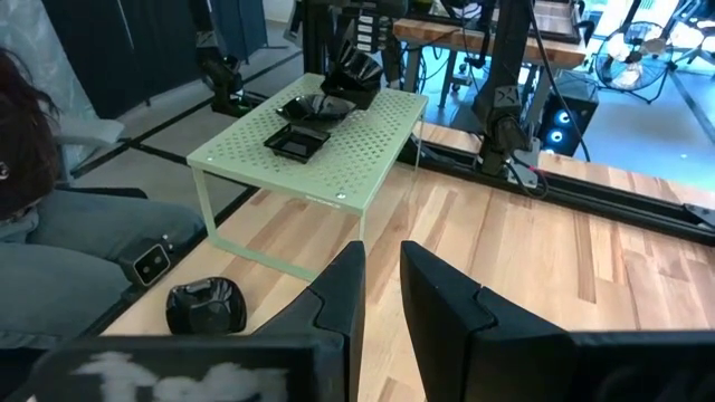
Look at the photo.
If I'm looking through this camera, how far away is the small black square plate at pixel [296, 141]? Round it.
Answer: Its depth is about 45 cm.
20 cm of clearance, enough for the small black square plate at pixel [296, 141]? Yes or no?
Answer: yes
